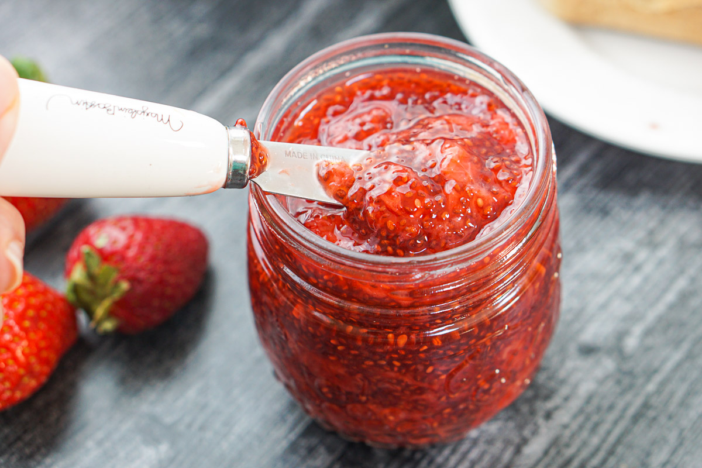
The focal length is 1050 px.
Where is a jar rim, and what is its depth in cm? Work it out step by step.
Pixel: (450, 253)
Edge pixels: (252, 183), (551, 150)
Apparent span = sqrt((551 - 252)^2 + (183 - 150)^2) = 301 px
Real span: about 6.8 cm
Distance = focal length * real span / apparent span = 1050 * 6.8 / 301 = 23.7 cm
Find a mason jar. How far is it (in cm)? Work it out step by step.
Pixel: (405, 305)
Edge pixels: (402, 446), (410, 35)
Apparent span = sqrt((410 - 402)^2 + (446 - 35)^2) = 411 px
Real span: about 9.7 cm
Distance = focal length * real span / apparent span = 1050 * 9.7 / 411 = 24.8 cm
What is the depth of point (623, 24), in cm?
37.7
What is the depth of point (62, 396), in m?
0.308
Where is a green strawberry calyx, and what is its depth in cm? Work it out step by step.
Pixel: (96, 289)
Edge pixels: (84, 245), (107, 333)
Apparent span = sqrt((107 - 84)^2 + (333 - 245)^2) = 91 px
Real span: about 2.6 cm
Distance = focal length * real span / apparent span = 1050 * 2.6 / 91 = 30.0 cm
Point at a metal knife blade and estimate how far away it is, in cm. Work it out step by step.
Pixel: (301, 169)
Edge pixels: (250, 180), (370, 154)
Apparent span = sqrt((370 - 250)^2 + (180 - 154)^2) = 123 px
Real span: about 2.8 cm
Distance = focal length * real span / apparent span = 1050 * 2.8 / 123 = 23.9 cm
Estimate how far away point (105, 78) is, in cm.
37.2
